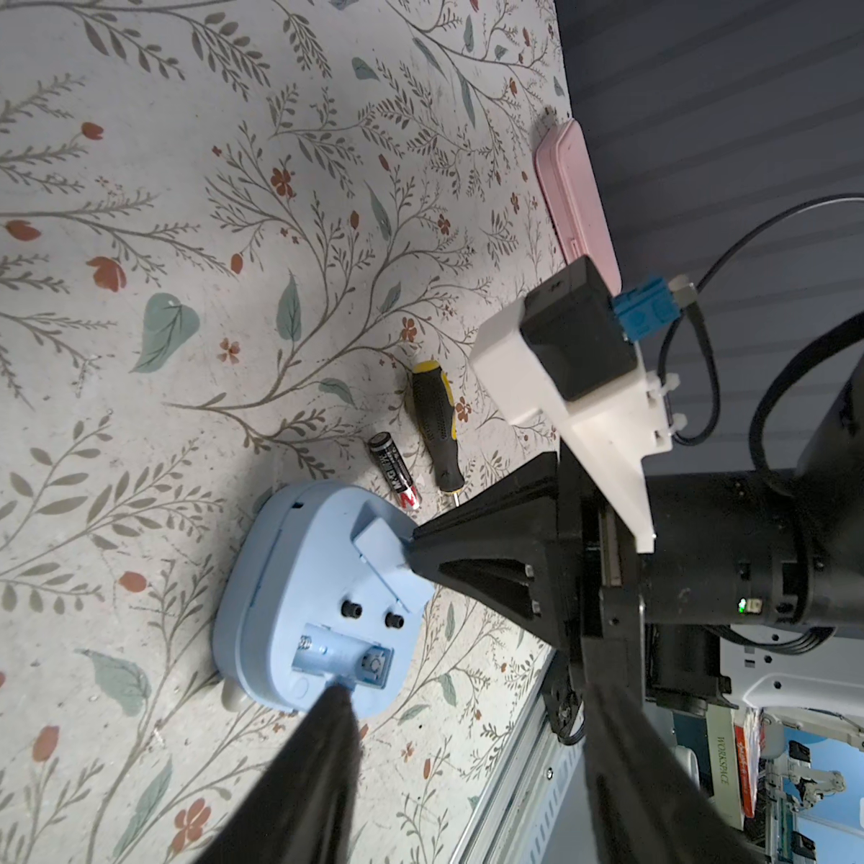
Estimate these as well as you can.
Q: Need depth of the battery from the camera. No need to be exact.
A: 11 inches
Q: if the hand moves 14 inches straight ahead, does it still fall short of the screwdriver
True or false?
A: false
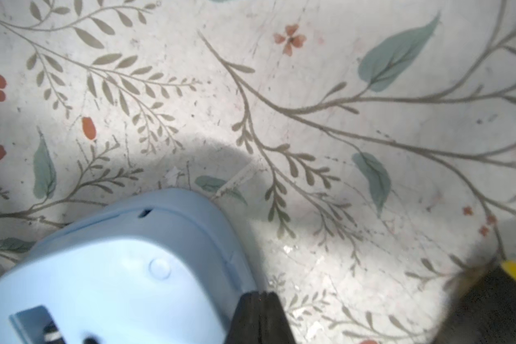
Q: Need depth of the black-and-yellow screwdriver handle from the camera. No need to be exact.
A: 4 inches
